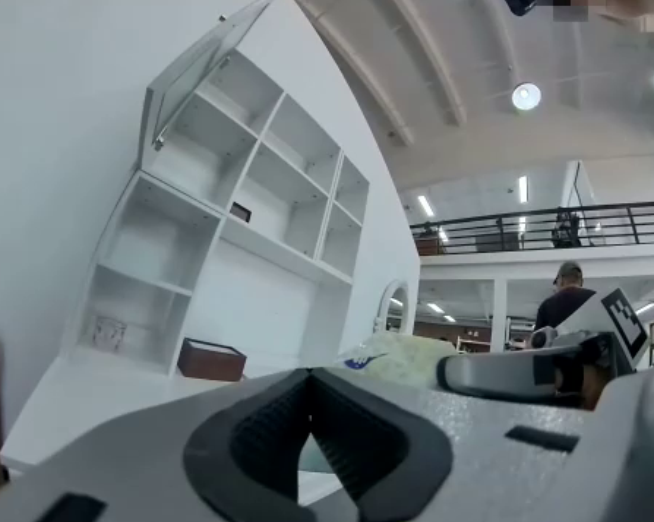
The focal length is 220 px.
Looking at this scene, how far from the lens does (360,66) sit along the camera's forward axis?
352.7cm

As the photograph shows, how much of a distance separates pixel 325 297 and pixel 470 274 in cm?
360.0

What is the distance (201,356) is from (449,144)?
6.151m

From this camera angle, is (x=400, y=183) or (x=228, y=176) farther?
(x=400, y=183)

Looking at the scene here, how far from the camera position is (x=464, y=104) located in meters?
3.733

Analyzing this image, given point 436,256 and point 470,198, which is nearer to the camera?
point 436,256

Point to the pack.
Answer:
(403, 356)

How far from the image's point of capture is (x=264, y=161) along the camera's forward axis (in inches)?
32.12

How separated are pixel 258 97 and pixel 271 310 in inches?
39.32

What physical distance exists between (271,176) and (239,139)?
22.0 centimetres

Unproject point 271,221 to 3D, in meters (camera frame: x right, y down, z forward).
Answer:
(-0.265, -0.191, 1.028)

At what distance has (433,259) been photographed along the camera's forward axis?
4.022 metres

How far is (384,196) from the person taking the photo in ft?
6.628

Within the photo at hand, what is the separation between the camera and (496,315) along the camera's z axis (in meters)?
3.283

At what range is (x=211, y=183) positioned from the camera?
0.795 m

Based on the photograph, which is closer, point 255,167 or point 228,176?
point 228,176

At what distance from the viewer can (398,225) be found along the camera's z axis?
7.364 ft

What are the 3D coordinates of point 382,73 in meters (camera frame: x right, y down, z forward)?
(1.189, -3.721, 3.613)
